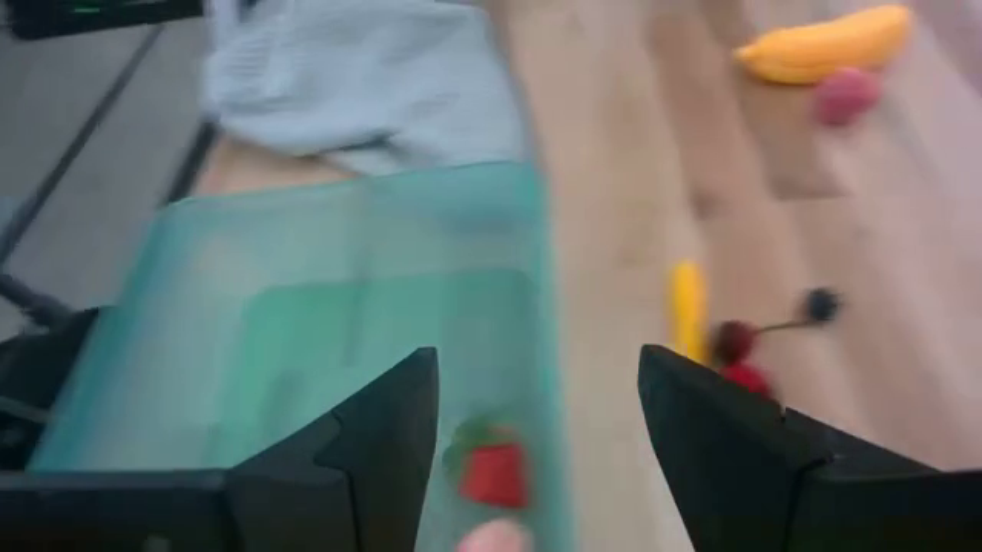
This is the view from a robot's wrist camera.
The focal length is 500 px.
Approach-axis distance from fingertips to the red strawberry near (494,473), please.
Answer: 0.056 m
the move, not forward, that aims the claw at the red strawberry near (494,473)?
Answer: 0.010 m to the left, 0.080 m down
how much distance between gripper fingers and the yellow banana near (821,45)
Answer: 0.307 m
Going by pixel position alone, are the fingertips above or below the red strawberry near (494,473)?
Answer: above
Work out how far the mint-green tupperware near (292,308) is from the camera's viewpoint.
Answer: 0.276 m
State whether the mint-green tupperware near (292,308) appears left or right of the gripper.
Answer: left
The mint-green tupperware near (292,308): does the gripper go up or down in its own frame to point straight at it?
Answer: down
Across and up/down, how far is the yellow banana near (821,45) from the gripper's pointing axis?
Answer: 0.186 m to the right, 0.083 m up
